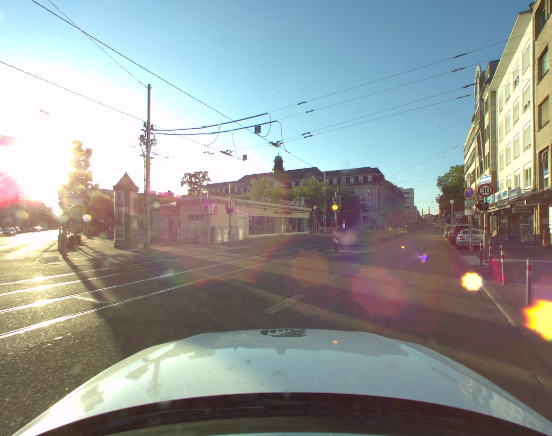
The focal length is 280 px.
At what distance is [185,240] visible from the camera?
25354 millimetres

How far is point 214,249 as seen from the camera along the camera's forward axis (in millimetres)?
16595

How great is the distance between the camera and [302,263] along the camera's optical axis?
1034 cm

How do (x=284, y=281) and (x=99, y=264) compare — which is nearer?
(x=284, y=281)

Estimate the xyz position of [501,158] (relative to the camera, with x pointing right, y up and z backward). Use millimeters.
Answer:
(24186, 6280, -29710)

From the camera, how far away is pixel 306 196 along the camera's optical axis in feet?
173

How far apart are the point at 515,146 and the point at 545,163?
7155 millimetres

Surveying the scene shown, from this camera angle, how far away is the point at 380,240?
21.8m

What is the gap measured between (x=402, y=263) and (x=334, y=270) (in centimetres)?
350

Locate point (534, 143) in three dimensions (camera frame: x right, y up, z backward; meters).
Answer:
(18.10, 5.11, -19.42)

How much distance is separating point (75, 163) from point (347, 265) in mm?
21822

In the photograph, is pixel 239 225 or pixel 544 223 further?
pixel 239 225

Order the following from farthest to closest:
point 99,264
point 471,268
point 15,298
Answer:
point 99,264
point 471,268
point 15,298

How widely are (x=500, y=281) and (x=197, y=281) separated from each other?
7.74 m

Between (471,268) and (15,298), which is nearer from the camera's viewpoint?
(15,298)

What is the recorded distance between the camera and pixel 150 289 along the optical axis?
634cm

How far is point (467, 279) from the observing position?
739 centimetres

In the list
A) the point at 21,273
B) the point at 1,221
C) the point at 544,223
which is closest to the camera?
the point at 21,273

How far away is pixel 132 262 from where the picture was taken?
36.6 ft

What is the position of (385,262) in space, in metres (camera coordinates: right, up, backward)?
(4.20, -1.70, -10.65)

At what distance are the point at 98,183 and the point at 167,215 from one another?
10.2 m

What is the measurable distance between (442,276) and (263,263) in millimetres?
5704

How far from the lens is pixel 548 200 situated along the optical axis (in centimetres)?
1692
